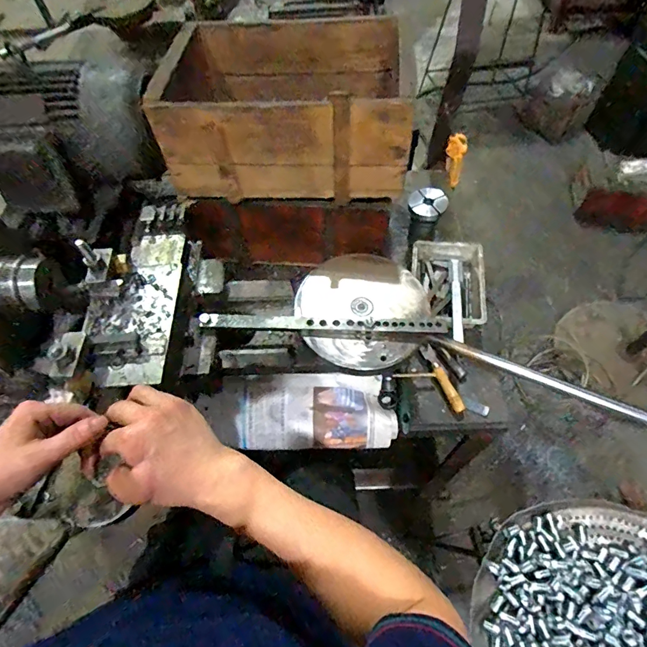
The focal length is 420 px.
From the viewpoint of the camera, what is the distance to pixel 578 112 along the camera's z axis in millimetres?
2083

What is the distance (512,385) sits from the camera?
57.10 inches

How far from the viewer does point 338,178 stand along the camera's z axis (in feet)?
2.06

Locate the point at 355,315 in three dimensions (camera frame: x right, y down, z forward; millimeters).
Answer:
(45, -12, 589)

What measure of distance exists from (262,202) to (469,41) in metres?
1.94

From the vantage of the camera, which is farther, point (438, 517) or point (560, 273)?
point (560, 273)

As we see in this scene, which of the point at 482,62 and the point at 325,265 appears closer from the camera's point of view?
the point at 325,265

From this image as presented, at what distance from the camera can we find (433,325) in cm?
56.2

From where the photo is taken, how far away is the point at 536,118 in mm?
2102

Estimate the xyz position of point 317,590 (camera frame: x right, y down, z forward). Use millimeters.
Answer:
(-4, 210, 328)

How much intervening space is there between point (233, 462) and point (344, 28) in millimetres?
714

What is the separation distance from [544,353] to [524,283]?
36.5 centimetres

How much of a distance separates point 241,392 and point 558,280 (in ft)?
5.10

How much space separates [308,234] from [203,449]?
1.584 feet

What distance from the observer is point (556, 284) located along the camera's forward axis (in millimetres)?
1703

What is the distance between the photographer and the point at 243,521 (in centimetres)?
33.4

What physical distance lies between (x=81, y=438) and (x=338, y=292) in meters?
0.38

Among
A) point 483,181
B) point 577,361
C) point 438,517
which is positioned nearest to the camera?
point 438,517

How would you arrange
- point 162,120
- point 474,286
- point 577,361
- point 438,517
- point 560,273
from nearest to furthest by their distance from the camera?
point 162,120, point 474,286, point 438,517, point 577,361, point 560,273

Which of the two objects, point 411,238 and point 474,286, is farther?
point 411,238

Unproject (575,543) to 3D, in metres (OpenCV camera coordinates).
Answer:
(0.363, 0.318, 0.601)

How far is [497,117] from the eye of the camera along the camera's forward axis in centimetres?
212.1

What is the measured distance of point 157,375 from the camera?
0.50 metres
